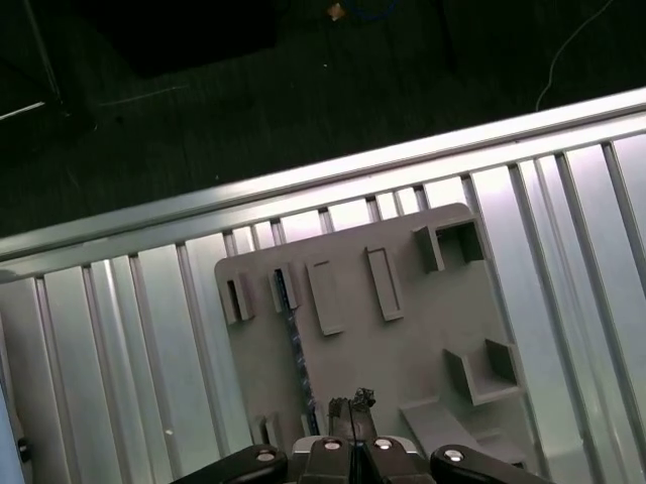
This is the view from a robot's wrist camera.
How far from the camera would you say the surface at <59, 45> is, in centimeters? Approximately 117.3 cm.
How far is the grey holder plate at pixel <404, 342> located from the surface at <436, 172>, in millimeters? It's about 138 mm.
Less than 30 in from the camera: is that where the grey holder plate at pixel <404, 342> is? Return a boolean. True
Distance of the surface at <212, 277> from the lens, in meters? Its depth is about 0.321 m.
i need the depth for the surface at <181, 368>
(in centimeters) It's 31.6 cm away.
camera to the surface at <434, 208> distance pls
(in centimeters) It's 31.9 cm away.
